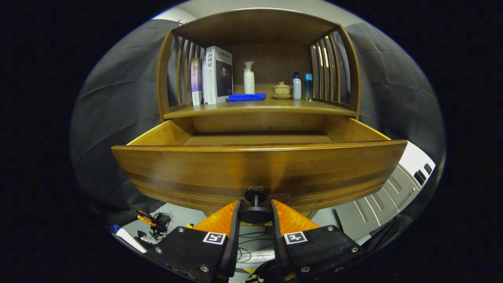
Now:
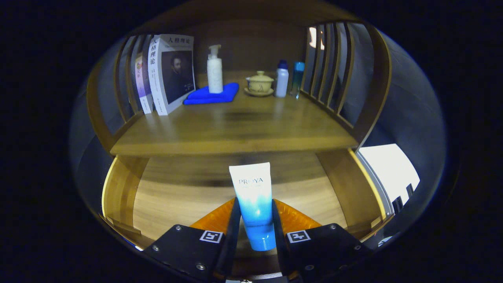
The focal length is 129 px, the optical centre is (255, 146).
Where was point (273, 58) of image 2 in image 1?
[289, 73]
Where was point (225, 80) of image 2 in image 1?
[256, 89]
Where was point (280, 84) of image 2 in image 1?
[296, 89]
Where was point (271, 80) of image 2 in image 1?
[289, 87]
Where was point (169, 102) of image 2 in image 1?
[218, 95]
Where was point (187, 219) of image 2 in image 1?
hidden
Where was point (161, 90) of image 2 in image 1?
[214, 85]
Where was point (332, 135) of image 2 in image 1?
[335, 109]
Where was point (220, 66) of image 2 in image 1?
[253, 77]
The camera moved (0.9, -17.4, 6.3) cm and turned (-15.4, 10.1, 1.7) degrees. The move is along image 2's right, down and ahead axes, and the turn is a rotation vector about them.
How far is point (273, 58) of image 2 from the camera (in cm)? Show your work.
Same point in image 1: (289, 73)
Lens distortion: too large to triangulate
Depth ≈ 35.2 cm
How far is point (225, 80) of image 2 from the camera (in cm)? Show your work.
Same point in image 1: (256, 89)
Lens distortion: too large to triangulate
Depth ≈ 40.5 cm
